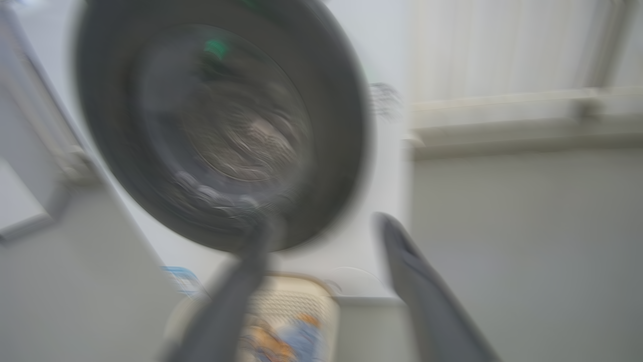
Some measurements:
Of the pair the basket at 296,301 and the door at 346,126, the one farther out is the basket.
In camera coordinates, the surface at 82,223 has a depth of 108 cm.
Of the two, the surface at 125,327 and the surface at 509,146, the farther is the surface at 509,146.
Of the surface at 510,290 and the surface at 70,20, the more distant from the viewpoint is the surface at 510,290.
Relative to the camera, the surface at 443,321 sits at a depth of 6 cm.
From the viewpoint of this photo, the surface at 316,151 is 39 cm away.
